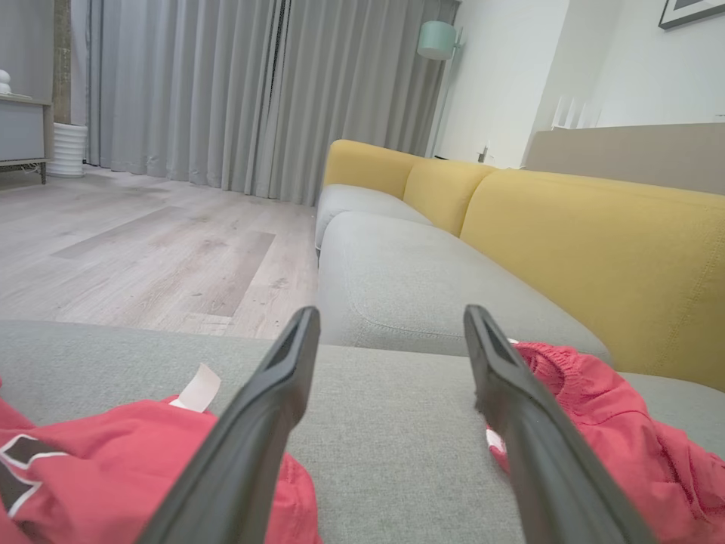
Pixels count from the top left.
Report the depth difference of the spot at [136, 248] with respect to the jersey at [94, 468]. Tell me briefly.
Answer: Behind the jersey at [94, 468], at a greater camera distance, sits the spot at [136, 248], by 147.5cm.
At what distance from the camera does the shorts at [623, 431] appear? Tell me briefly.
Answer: The estimated depth of the shorts at [623, 431] from the camera is 23.5cm.
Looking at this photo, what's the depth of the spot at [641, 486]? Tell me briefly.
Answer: In this image, the depth of the spot at [641, 486] is roughly 20.8cm.
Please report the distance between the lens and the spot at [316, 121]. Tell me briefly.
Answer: The depth of the spot at [316, 121] is 344.8cm.
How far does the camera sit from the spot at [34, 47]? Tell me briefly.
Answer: The spot at [34, 47] sits 250.7cm from the camera.
